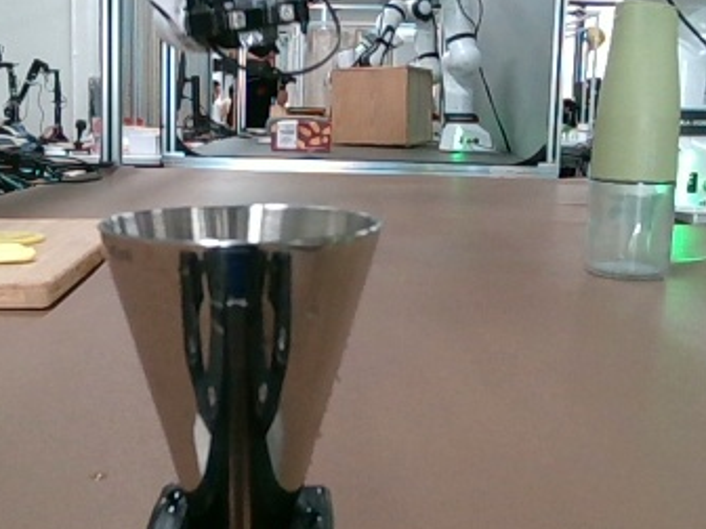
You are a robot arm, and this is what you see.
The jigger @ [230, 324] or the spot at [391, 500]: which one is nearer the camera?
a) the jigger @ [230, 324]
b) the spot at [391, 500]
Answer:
a
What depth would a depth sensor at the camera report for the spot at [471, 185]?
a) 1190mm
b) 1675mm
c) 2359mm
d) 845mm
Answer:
b
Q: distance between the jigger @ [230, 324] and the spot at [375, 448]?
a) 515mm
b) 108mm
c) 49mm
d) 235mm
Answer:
d
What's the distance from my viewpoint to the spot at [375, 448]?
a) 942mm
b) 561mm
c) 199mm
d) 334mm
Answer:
d
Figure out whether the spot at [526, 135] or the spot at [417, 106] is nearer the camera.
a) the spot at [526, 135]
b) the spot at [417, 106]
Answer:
a
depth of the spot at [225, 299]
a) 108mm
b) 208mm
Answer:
a
